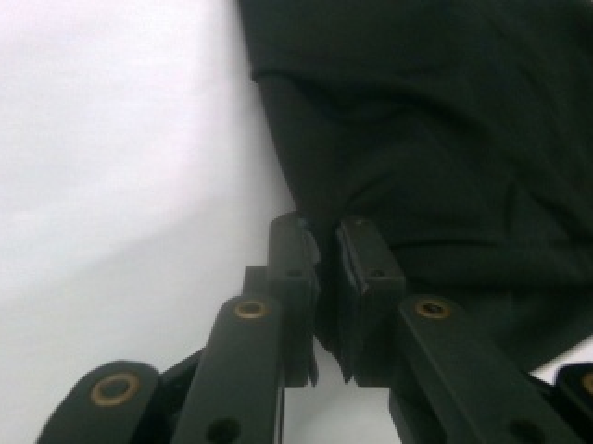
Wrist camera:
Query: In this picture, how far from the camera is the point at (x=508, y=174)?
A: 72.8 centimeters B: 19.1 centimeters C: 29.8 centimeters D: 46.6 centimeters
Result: B
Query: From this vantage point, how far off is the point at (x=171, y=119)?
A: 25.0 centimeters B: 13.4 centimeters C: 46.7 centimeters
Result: B
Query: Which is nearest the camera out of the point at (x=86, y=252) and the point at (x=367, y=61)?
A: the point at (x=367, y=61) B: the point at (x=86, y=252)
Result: B
